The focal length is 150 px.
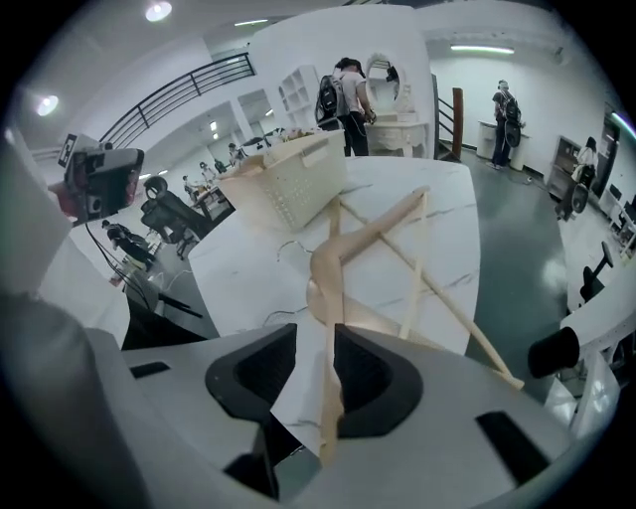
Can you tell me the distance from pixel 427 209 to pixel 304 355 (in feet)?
1.060

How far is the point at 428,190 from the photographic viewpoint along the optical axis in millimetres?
285

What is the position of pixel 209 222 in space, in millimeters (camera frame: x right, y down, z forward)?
(-890, -246, 1057)

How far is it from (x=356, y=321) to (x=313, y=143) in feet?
0.964

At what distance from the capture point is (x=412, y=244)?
8.37 inches

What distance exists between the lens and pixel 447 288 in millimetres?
152

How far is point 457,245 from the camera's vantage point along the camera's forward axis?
184 millimetres

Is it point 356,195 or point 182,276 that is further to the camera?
point 182,276

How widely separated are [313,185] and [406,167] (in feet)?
1.053

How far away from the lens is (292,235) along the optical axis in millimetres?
316

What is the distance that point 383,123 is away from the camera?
122.7cm

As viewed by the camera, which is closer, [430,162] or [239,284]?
[239,284]

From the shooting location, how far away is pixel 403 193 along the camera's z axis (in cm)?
30.2

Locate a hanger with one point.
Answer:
(333, 270)

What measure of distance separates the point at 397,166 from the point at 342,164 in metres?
0.212

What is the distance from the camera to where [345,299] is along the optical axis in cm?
18.8

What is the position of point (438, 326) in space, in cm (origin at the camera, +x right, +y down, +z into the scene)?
(13.5, 8.3, 13.0)

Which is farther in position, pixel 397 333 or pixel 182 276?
pixel 182 276
